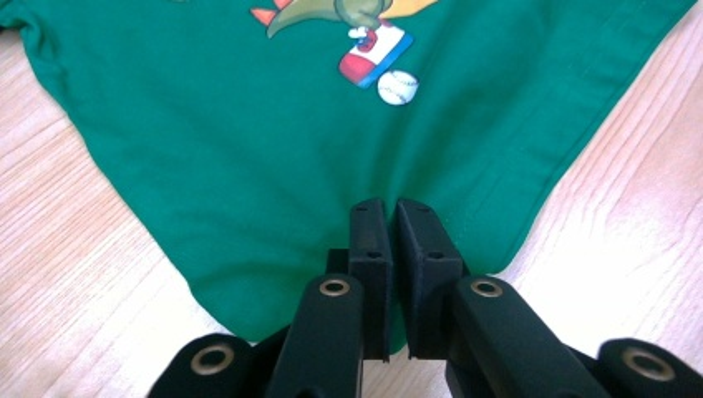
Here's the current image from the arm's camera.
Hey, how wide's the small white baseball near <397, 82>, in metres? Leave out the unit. 0.015
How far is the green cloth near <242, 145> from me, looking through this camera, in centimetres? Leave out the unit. 13.8
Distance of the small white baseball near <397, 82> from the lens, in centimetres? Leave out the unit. 14.9
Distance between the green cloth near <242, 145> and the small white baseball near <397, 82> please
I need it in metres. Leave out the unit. 0.068
